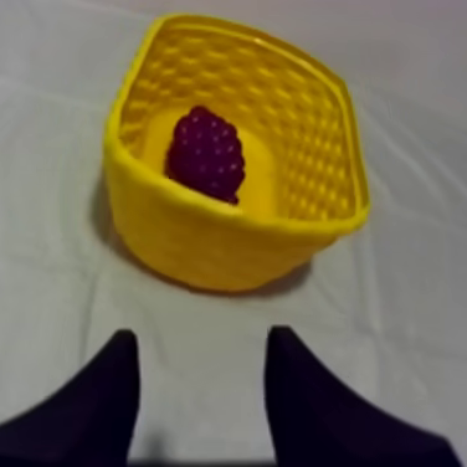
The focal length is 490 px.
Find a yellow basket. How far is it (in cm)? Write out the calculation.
Position in the image: (175, 242)
Edges: (110, 110), (365, 219)
Size in pixels = sqrt((365 - 110)^2 + (219 - 110)^2) = 277 px
Real size: about 17.1 cm
Depth = focal length * real size / size in pixels = 490 * 17.1 / 277 = 30.2 cm
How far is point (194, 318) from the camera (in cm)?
34.0
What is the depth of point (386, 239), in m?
0.456
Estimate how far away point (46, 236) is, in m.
0.335
